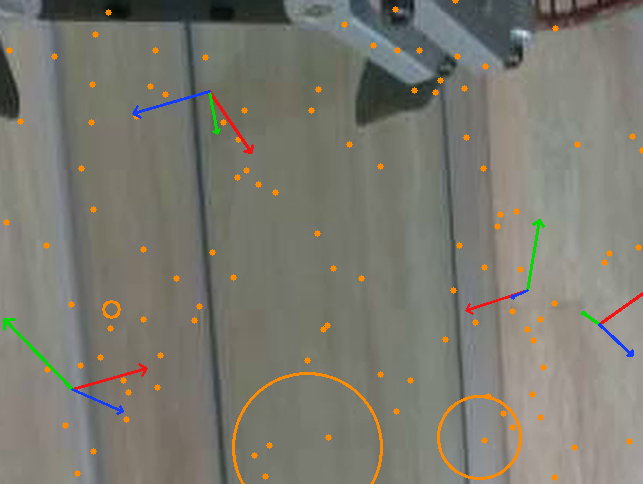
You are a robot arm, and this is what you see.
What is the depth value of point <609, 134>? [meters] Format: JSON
{"estimate_m": 0.72}
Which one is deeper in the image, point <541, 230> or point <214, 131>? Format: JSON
{"estimate": "point <541, 230>"}
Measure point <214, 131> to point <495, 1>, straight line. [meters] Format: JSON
{"estimate_m": 0.39}
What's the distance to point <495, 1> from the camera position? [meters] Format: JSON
{"estimate_m": 0.17}
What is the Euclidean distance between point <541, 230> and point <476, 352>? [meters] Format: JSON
{"estimate_m": 0.11}
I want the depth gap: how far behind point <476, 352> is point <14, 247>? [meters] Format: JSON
{"estimate_m": 0.44}
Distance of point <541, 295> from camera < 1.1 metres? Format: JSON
{"estimate": true}
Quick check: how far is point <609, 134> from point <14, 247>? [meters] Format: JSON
{"estimate_m": 0.96}
